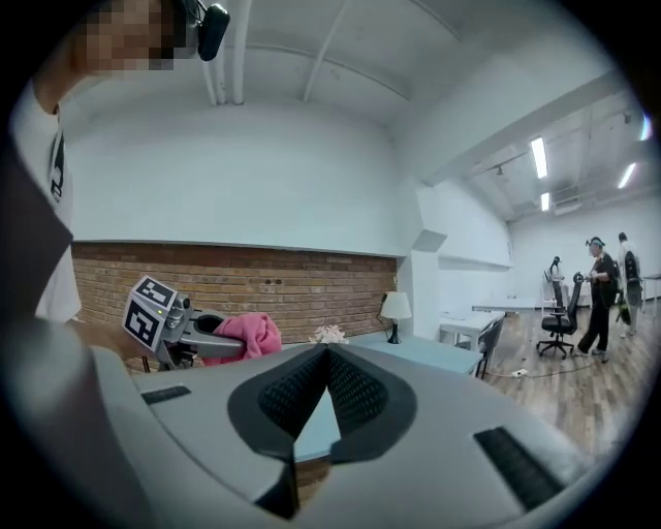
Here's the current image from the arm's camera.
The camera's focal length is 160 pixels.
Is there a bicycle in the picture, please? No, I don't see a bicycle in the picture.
For this image, determine the depth of the spot at <323, 278>. Reply in plain English. Depth: 112.6 centimeters.
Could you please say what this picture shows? It shows a fisheye view over a dark gripper in a white-walled room, with a second gripper device near a pink cloth and people standing in the background.
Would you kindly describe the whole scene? The view looks across a gripper with dark, textured jaws toward a light blue table, a small lamp and a low band of brick on a white wall. On the left, a person with a blurred face is partly in view, and a gripper device with black-and-white square markers is next to a pink cloth. On the right, the room opens onto a wood-look floor with desks, office chairs, ceiling lights and people standing.
